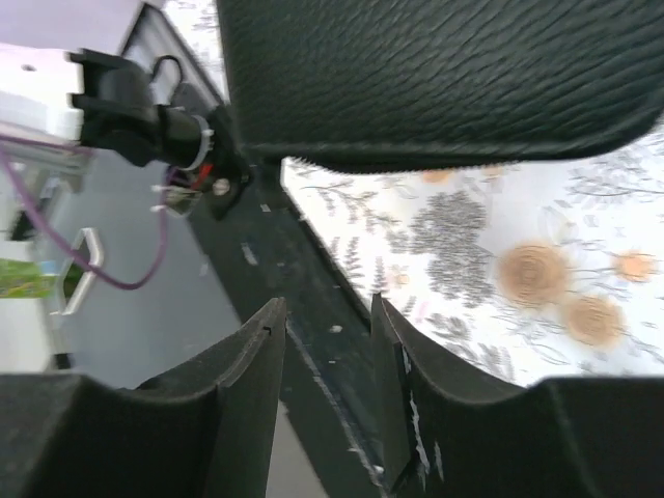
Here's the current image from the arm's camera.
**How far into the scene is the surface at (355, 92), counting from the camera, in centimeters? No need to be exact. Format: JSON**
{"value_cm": 8}

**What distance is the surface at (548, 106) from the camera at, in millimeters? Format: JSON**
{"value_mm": 69}

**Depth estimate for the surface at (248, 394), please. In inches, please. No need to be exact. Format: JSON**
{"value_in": 3}

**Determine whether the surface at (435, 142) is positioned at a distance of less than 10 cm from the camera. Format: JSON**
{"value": true}

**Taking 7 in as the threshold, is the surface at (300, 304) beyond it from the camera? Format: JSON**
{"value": true}

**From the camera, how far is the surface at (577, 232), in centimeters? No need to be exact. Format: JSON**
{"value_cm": 24}

